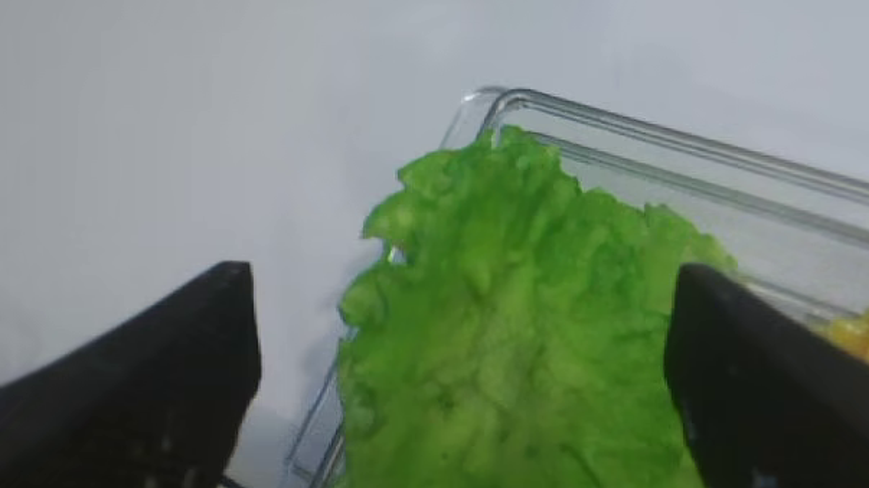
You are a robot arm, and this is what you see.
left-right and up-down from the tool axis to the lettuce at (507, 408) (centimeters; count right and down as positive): [+1.1, +5.3]
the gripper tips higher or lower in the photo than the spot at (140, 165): lower
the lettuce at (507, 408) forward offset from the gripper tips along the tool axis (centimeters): 3.8
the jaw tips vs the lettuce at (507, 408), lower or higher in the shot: higher
